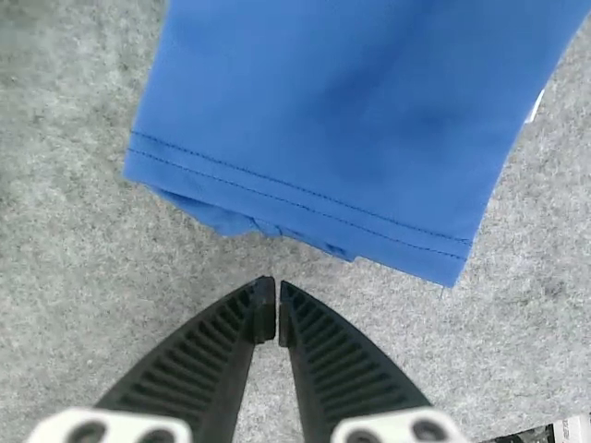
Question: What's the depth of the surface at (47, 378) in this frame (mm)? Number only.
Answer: 250

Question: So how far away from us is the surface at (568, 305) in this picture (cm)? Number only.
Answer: 26.1

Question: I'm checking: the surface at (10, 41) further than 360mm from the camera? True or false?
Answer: False.

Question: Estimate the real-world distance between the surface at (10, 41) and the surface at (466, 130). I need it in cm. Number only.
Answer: 21.3

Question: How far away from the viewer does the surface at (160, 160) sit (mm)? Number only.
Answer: 163

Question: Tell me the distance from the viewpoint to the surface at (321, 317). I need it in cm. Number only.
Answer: 11.6

